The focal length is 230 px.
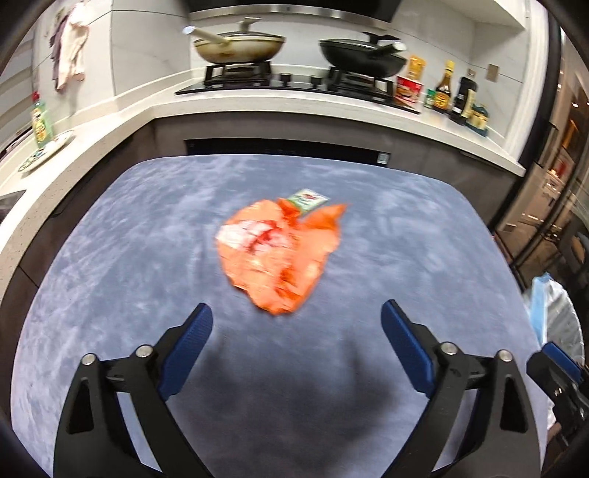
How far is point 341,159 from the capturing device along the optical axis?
1.953ft

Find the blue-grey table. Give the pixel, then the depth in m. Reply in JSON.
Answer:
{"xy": [129, 257], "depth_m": 0.205}

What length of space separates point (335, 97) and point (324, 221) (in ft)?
1.61

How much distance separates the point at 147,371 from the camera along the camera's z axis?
0.184ft

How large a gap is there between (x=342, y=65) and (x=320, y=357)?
80.6 cm

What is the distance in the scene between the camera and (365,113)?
481 millimetres

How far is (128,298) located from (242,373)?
0.13m

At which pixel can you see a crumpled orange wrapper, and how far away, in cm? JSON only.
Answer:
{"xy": [278, 253], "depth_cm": 18.3}

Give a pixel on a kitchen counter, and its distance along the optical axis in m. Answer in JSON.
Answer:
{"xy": [331, 104], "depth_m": 0.471}

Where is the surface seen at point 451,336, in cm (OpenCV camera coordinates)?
(14.9, 9.3, 16.3)

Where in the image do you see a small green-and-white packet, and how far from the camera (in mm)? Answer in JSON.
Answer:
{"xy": [307, 199], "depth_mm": 276}

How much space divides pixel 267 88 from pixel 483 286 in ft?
2.15

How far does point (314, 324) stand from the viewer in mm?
173

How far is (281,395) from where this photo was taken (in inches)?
5.20

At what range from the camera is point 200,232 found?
23.7 cm

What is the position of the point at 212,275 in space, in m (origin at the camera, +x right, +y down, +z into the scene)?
(-0.077, 0.035, 0.200)

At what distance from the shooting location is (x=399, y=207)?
0.29 meters

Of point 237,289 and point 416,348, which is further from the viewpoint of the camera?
point 237,289

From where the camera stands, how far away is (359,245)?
9.35 inches

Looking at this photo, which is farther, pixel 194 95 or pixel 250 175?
pixel 194 95

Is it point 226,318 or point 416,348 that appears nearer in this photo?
point 416,348
